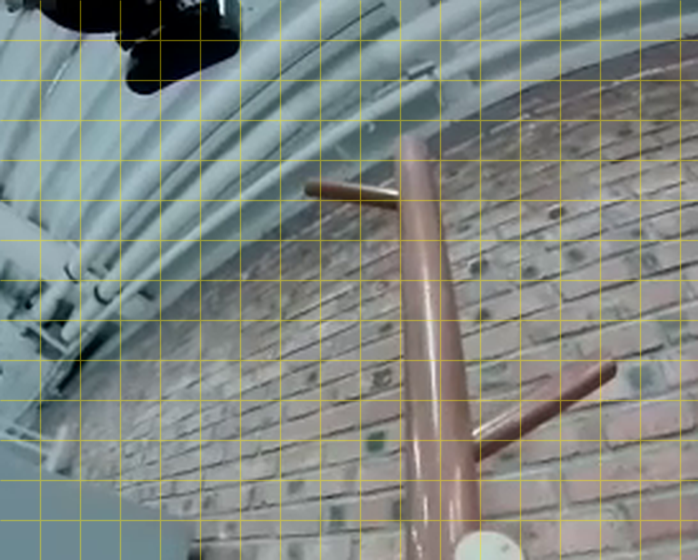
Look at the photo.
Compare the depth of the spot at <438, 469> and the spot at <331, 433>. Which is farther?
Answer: the spot at <331, 433>
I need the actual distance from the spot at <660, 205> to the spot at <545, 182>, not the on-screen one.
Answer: approximately 0.230 m
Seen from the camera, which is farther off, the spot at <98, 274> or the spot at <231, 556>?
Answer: the spot at <98, 274>
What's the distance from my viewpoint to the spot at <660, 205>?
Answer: approximately 0.570 m
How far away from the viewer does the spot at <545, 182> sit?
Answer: approximately 0.759 m
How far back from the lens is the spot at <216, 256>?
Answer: approximately 1.587 m
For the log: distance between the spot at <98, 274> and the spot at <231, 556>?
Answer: approximately 1.495 m
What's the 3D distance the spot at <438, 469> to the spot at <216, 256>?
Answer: approximately 1.565 m
